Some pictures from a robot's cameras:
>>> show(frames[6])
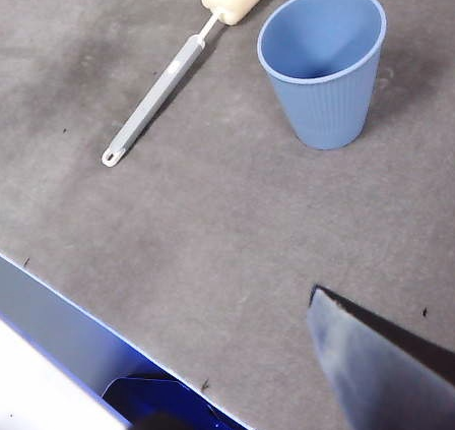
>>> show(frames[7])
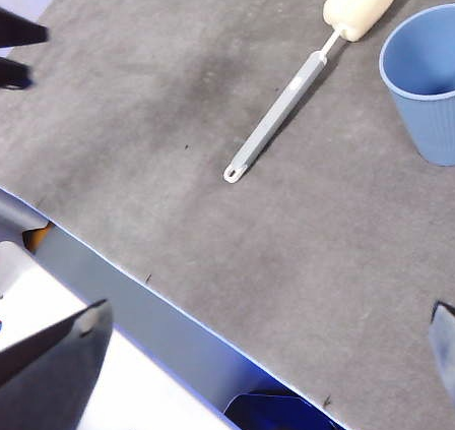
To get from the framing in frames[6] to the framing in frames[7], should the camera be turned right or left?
Left
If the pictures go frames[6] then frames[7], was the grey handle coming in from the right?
No
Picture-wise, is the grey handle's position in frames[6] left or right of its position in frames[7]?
Left
